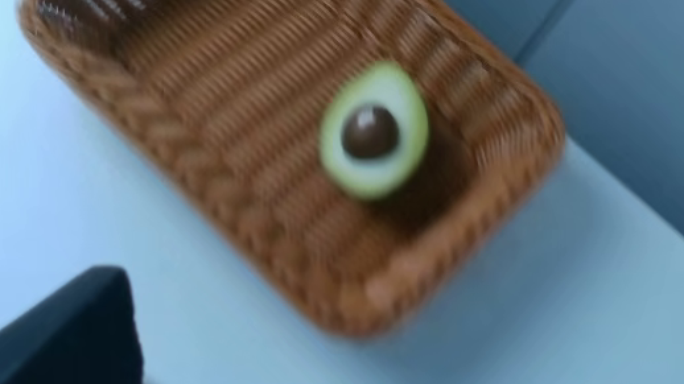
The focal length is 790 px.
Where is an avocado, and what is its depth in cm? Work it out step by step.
Location: (374, 131)
Edges: (331, 177), (417, 91)
Size in the image = sqrt((417 - 331)^2 + (177 - 91)^2) = 122 px
Real size ≈ 7.3 cm
Depth = focal length * real size / size in the image = 790 * 7.3 / 122 = 47.3 cm
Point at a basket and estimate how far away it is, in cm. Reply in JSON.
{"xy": [141, 108], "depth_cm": 45.2}
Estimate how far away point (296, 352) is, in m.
0.46
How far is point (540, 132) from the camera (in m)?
0.46
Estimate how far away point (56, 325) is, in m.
0.10
